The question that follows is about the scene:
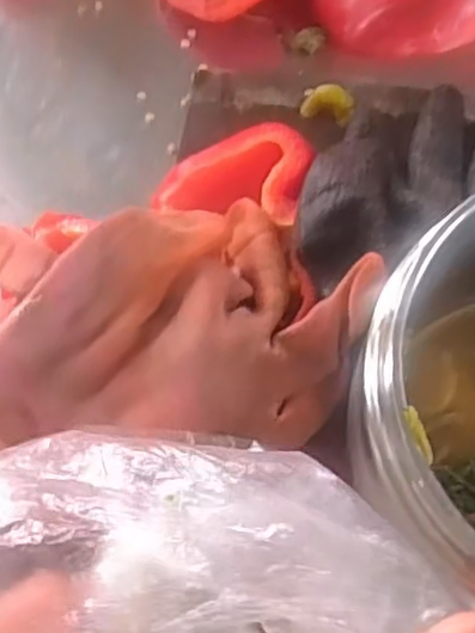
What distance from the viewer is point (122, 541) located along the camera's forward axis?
8.06 inches

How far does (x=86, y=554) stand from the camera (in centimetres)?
20.2

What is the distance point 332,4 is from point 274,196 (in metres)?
0.13

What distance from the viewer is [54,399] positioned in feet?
0.99

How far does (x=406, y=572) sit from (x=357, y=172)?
0.18 metres

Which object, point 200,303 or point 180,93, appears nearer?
point 200,303

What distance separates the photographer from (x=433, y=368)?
325 mm

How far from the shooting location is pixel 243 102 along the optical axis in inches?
16.17

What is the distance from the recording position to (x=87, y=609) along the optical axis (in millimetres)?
200

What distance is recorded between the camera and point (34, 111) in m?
0.41

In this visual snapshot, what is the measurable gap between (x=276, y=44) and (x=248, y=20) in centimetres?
2.1

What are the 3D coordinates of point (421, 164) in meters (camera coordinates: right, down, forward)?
(0.084, -0.069, 0.365)

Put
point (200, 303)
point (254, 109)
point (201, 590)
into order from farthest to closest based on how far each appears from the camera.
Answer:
point (254, 109)
point (200, 303)
point (201, 590)

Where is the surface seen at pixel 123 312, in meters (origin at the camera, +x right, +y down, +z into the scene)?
(-0.042, -0.001, 0.295)

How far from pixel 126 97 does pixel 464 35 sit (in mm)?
179

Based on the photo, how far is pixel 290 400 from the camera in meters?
0.30

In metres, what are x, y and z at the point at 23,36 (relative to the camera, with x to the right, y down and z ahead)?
(-0.114, -0.149, 0.432)

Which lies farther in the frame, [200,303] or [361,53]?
[361,53]

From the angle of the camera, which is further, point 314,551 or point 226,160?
point 226,160

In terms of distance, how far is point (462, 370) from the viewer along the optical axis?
0.33 metres

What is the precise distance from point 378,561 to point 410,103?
26.2 cm

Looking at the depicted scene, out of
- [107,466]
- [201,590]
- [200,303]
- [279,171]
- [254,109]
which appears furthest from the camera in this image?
[254,109]

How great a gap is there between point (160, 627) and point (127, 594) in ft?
0.04
